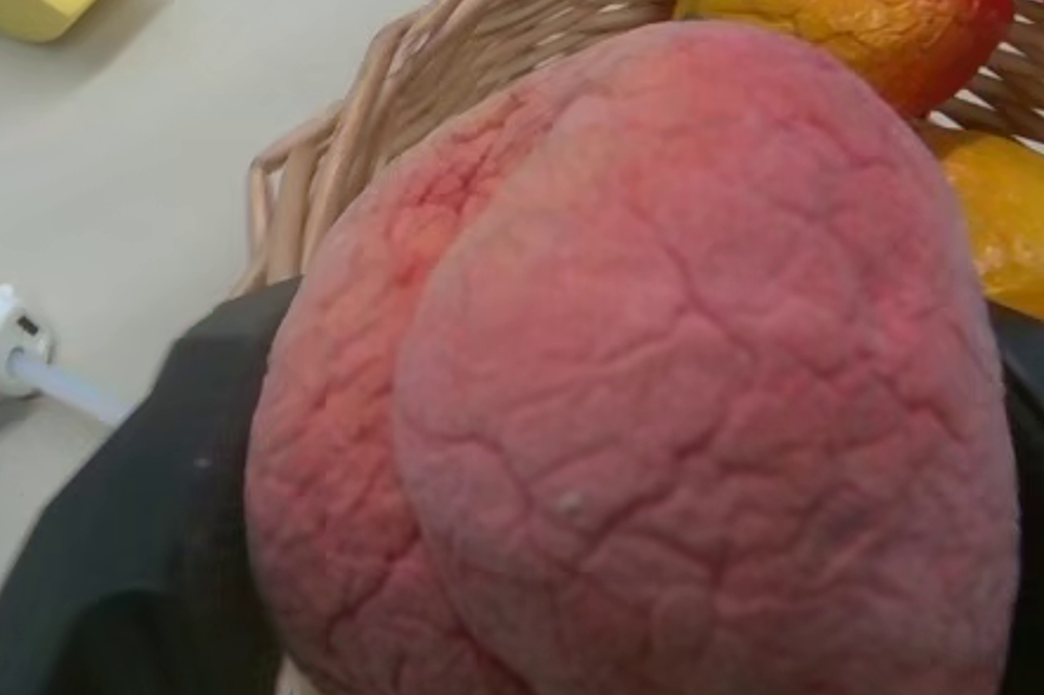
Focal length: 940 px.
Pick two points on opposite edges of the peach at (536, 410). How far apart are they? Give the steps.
Real size ≈ 5.1 cm
Edges: (256, 410), (1005, 410)
Size in the image = 1005 - 256 = 749 px
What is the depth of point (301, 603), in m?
0.06
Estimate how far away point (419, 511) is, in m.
0.06
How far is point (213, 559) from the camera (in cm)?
6.1
